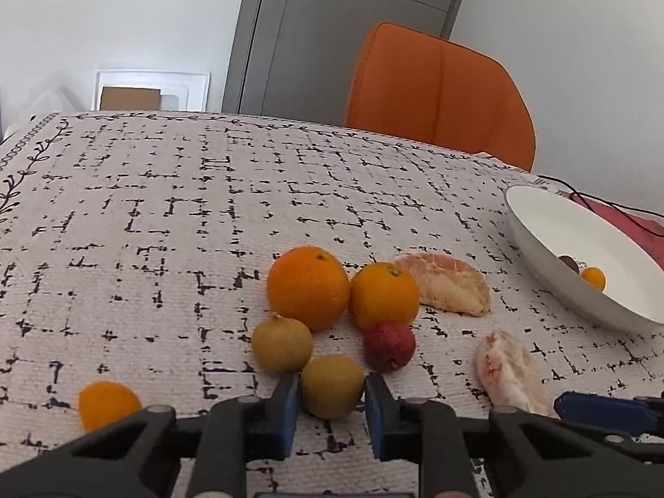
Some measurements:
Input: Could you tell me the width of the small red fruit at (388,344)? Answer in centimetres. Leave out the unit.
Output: 2.5
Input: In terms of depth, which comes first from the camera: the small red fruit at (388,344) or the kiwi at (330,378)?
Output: kiwi
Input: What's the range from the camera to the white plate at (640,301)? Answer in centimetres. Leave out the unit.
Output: 32.1
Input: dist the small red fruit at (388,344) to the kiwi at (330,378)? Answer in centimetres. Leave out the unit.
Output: 4.8
